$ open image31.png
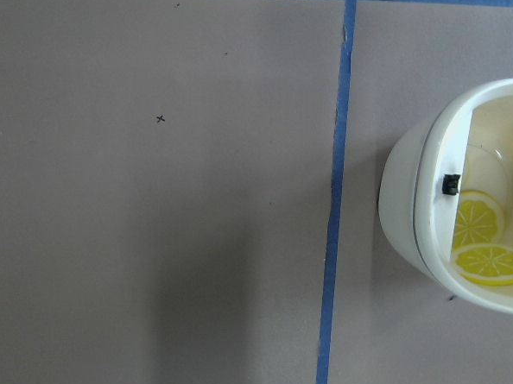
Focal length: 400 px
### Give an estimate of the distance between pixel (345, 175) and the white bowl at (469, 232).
They're about 4.6 inches apart.

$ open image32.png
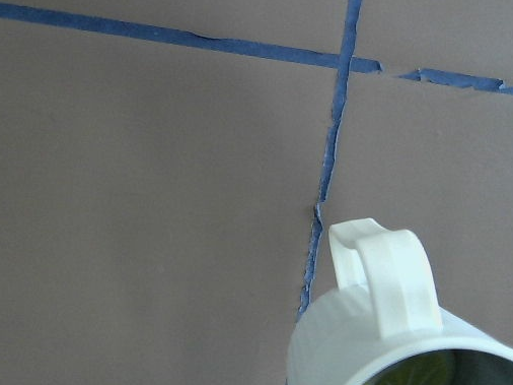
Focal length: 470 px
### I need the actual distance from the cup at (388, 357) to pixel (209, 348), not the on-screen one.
Around 10.2 inches.

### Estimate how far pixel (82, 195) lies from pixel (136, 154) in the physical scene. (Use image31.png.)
Looks like 2.6 inches.

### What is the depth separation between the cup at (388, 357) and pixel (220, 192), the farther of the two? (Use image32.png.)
Pixel (220, 192) sits 8.4 inches further back.

